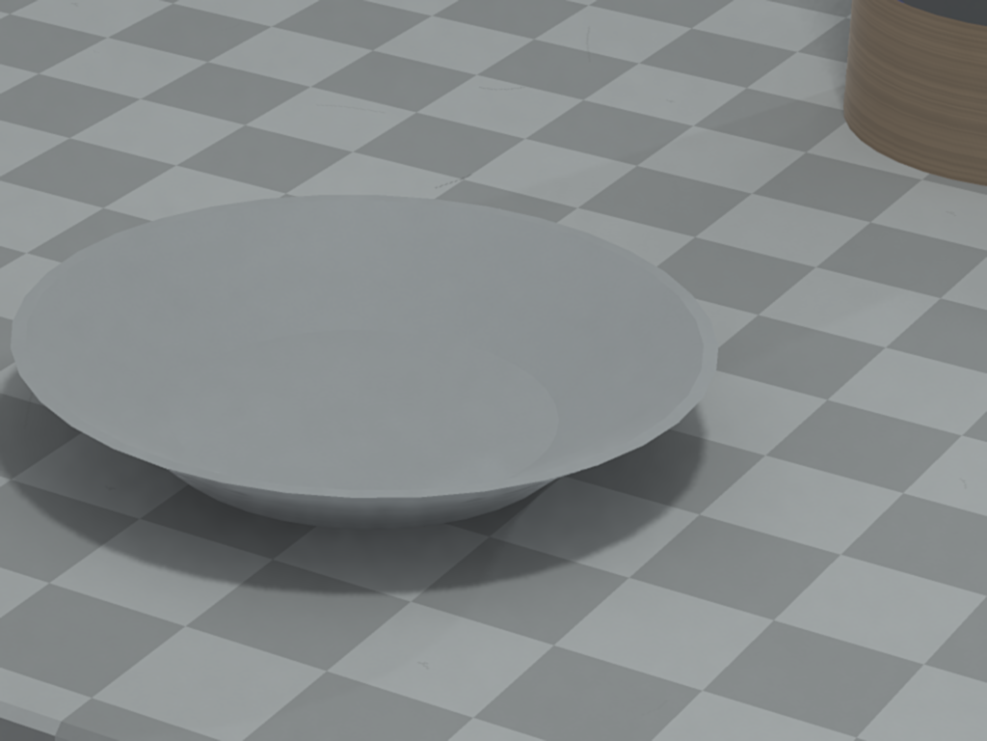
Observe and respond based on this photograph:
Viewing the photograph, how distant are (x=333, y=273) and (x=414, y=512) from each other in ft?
0.340

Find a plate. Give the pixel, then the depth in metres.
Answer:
(363, 354), 0.800 metres

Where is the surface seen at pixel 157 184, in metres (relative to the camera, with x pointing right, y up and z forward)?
(-0.079, 0.043, 0.888)

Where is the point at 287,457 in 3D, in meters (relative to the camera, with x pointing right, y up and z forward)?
(-0.041, -0.017, 0.756)

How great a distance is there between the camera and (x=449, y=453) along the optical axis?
76.0cm

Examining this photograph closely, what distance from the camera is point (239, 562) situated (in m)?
0.724

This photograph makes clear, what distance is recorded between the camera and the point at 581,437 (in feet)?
2.493

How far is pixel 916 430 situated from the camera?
2.578ft

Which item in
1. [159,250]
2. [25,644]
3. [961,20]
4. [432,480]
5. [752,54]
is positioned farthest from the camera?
[752,54]

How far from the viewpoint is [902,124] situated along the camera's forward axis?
0.912 meters

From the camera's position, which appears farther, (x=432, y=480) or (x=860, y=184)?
(x=860, y=184)

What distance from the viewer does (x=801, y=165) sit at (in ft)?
2.995

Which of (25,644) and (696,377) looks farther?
(696,377)

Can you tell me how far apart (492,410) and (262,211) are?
0.262 ft

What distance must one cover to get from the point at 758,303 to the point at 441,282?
2.90 inches

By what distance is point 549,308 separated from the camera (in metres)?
0.806

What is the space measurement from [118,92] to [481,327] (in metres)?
0.171

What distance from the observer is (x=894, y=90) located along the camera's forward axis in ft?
2.991
